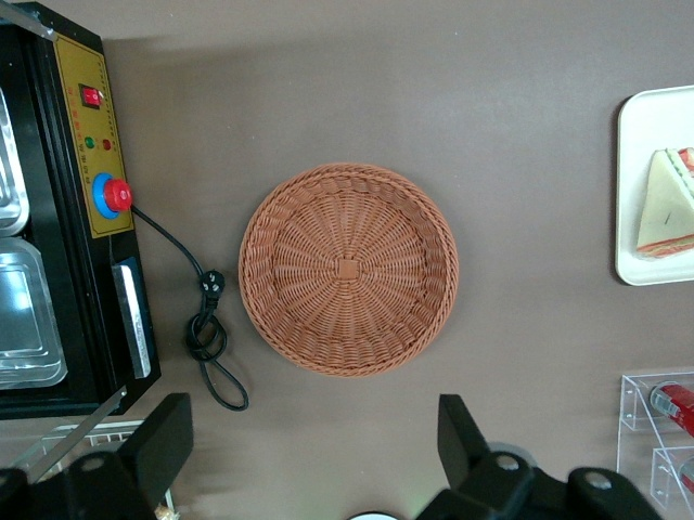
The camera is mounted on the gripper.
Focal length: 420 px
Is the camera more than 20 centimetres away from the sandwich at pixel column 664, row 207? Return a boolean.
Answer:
True
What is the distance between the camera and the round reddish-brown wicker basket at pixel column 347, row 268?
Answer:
59.7 centimetres
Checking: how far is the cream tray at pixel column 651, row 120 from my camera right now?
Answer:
56.1 centimetres
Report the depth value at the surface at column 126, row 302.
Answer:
52.3 centimetres
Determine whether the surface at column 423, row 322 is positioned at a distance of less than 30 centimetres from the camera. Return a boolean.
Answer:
False
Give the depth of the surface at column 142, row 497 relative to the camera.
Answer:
8.7 centimetres
